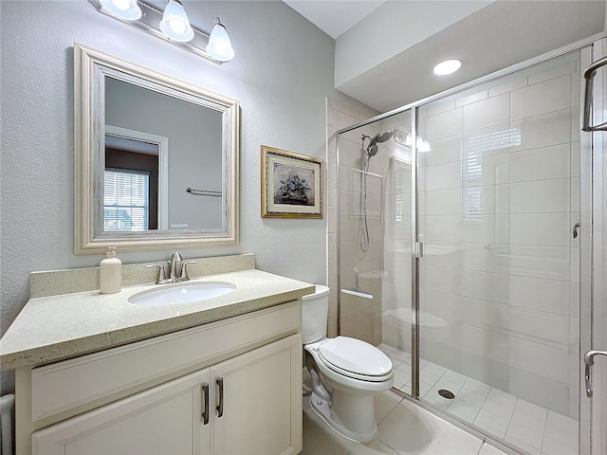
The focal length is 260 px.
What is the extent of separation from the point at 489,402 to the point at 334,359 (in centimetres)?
108

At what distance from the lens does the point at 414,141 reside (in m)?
1.77

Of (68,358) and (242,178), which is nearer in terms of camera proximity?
(68,358)

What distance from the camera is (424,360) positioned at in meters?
1.78

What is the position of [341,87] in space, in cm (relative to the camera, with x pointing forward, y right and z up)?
(205, 30, 111)

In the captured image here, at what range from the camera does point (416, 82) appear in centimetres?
196

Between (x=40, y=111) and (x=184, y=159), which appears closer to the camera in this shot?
(x=40, y=111)

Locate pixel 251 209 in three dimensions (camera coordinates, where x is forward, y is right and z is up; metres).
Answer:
(1.58, -0.32, 0.11)

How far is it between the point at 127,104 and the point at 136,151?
21cm

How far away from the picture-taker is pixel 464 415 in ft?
5.03

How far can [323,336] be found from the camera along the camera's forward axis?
5.54ft

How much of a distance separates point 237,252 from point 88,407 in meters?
0.92

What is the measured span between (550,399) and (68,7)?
3.09 metres

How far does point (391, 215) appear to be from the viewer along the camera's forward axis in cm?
198

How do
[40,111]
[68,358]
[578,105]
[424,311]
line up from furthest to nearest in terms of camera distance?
1. [424,311]
2. [578,105]
3. [40,111]
4. [68,358]

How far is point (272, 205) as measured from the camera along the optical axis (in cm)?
167

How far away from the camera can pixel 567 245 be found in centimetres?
139

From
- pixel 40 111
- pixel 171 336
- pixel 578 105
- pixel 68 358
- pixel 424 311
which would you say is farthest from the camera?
pixel 424 311

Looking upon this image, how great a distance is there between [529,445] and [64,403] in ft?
6.58

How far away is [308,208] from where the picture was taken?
1884mm

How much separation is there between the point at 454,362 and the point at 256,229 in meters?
1.68

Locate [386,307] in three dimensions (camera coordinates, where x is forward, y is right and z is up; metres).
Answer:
(2.05, 0.66, -0.63)

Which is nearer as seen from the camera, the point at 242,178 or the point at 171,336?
the point at 171,336
